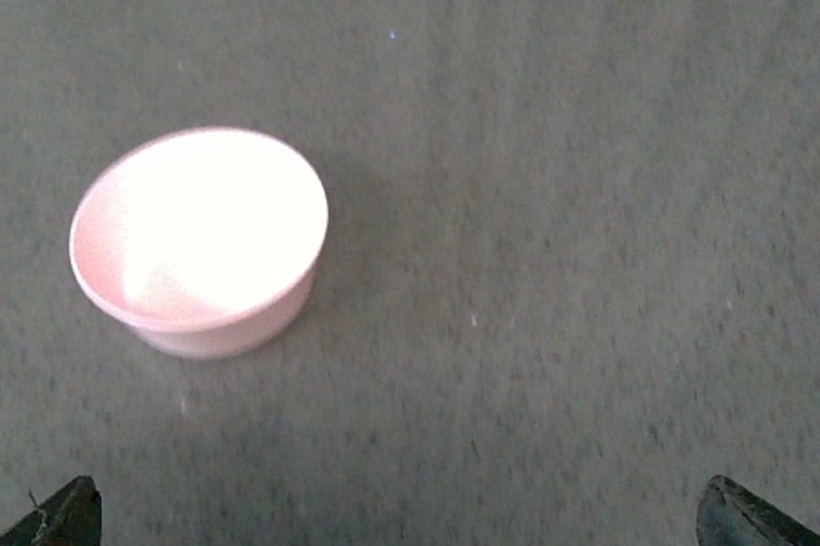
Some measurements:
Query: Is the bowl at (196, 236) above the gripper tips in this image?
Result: yes
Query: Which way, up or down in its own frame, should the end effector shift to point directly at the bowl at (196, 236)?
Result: down
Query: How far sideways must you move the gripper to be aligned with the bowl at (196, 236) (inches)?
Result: left by 3.4 in
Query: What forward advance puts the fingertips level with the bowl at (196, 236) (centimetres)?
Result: about 28.8 cm
